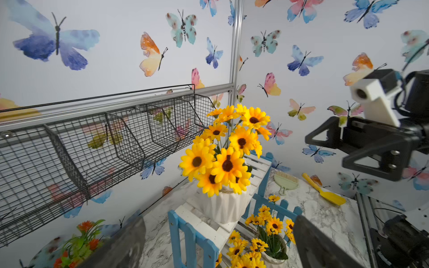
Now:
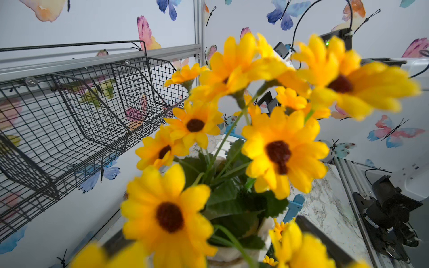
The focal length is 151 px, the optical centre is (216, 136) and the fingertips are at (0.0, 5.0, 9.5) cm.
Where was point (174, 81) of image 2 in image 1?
[210, 114]
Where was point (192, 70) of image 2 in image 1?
[218, 110]
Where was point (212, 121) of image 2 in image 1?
[221, 132]
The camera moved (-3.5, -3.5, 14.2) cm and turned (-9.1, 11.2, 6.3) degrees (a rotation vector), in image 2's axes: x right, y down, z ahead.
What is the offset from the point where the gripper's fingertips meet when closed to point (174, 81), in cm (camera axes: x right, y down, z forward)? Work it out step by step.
Match in image 1: (210, 114)
Lens distortion: small
Corrected for the turn = (210, 114) rotated by (9.1, -11.2, -6.3) degrees = (175, 90)
Shift in y = 90 - 81 = 9 px, too small to triangulate
Depth ~ 11.7 cm
Right of the camera ~ -3.3 cm
Down from the camera ~ -4.0 cm
From the fingertips = (right, down, depth) - fingertips = (-3.3, -4.0, 11.7) - (0.0, 5.0, 9.5) = (-3.3, -9.0, 2.2) cm
Between the fingers? no
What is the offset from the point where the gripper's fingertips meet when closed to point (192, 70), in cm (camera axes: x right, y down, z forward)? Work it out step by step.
Match in image 1: (218, 110)
Lens distortion: small, but non-square pixels can throw off triangulation
Depth ~ 11.3 cm
Right of the camera ~ -1.8 cm
Down from the camera ~ -4.7 cm
From the fingertips = (right, down, depth) - fingertips = (-1.8, -4.7, 11.3) - (0.0, 5.0, 9.5) = (-1.8, -9.7, 1.8) cm
Between the fingers? no
